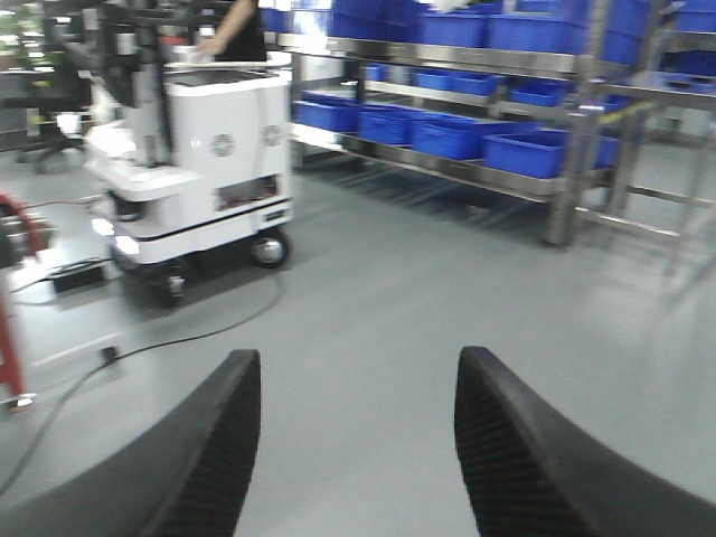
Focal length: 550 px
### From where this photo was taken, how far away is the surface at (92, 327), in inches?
82.5

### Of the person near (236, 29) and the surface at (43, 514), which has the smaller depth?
surface at (43, 514)

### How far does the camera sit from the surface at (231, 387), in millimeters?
96

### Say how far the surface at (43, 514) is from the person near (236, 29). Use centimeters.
272.1

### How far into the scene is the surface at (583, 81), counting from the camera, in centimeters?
246.3

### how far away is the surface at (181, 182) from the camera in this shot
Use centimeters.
205.5

